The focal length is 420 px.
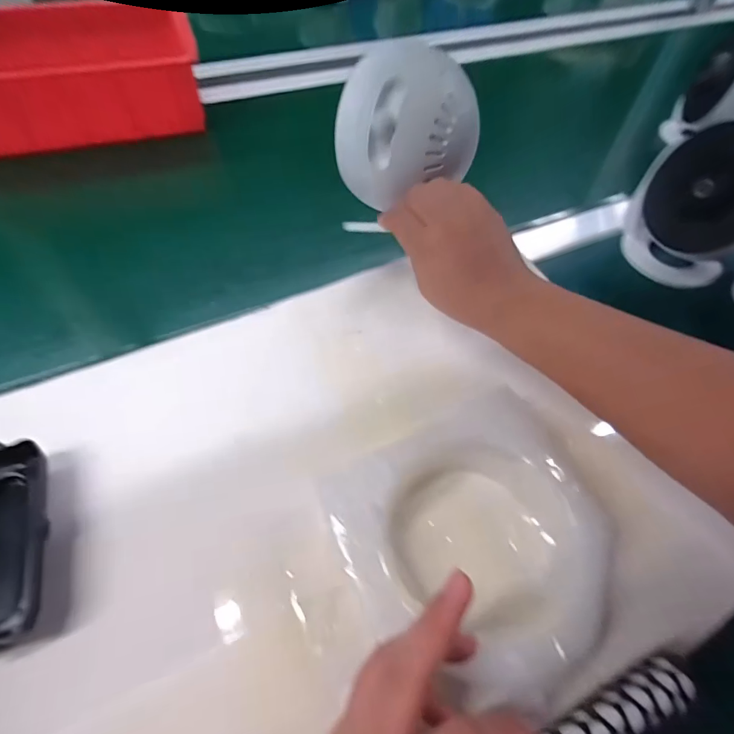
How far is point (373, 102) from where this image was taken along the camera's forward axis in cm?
28.2

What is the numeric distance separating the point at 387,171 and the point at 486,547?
266mm

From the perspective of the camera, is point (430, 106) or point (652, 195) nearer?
point (430, 106)

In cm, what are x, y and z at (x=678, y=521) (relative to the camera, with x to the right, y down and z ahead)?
(20.8, 10.3, 27.8)

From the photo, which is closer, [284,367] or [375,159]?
[375,159]

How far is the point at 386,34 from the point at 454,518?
1068mm

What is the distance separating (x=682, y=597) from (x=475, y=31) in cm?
119.9

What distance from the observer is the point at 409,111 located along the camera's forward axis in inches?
10.99

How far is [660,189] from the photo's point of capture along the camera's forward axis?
0.382 meters

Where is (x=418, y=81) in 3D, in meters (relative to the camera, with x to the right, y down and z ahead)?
(0.034, -0.190, 0.276)

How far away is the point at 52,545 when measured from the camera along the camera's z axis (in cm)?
24.3

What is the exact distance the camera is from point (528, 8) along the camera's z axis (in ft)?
3.484

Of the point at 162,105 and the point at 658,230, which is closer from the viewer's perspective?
the point at 658,230

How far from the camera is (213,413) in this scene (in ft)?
1.029

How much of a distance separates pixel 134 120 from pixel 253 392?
0.389m

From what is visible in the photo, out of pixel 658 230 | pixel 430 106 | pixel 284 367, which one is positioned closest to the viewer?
pixel 430 106

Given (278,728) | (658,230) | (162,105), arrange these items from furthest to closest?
1. (162,105)
2. (658,230)
3. (278,728)

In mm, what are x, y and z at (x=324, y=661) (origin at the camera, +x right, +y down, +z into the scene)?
(-23, 158, 222)

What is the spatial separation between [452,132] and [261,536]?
29.9 cm

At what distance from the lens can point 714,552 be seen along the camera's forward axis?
261 mm

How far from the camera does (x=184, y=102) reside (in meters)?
0.492

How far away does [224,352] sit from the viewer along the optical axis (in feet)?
1.130

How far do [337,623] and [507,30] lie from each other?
126.2 centimetres
